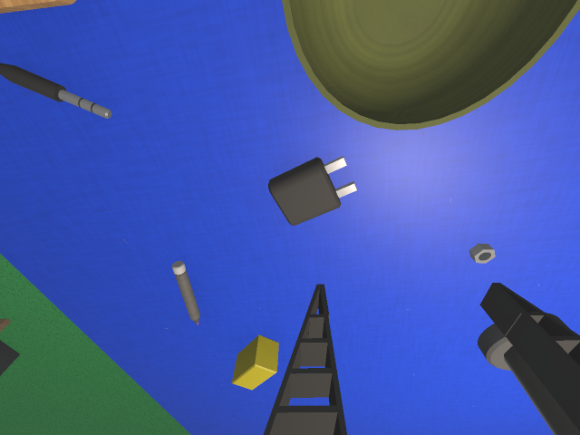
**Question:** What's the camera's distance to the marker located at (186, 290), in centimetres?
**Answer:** Approx. 25.5 centimetres

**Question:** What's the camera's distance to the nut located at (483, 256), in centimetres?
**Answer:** Approx. 22.8 centimetres

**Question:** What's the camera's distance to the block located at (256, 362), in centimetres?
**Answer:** Approx. 28.3 centimetres

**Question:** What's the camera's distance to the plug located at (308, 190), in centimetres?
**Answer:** Approx. 17.9 centimetres

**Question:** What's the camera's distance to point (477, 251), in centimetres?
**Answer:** Approx. 22.2 centimetres

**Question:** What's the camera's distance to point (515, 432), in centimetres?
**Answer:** Approx. 46.5 centimetres

